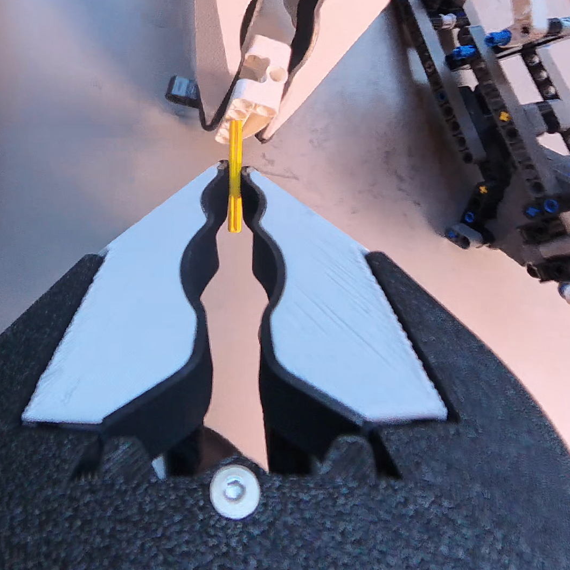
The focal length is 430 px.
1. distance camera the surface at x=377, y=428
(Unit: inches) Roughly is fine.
3 in
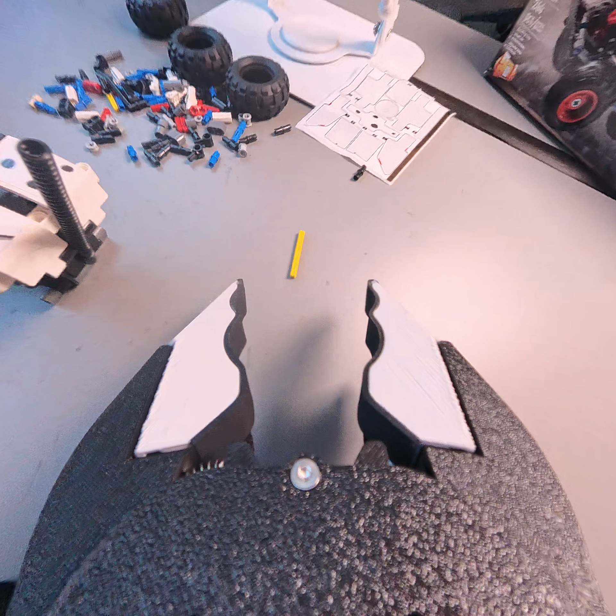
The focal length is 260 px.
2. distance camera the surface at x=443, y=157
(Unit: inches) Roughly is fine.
10 in
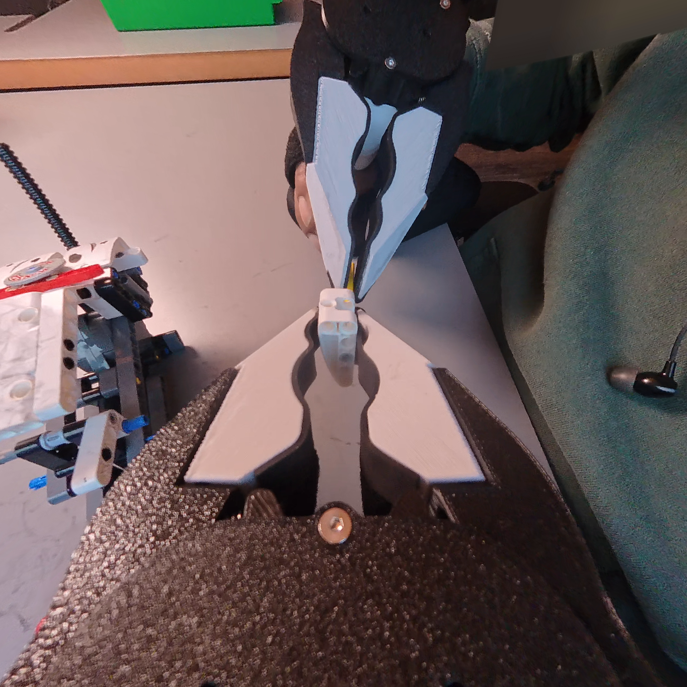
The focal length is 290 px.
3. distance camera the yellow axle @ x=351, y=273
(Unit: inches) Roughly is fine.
6 in
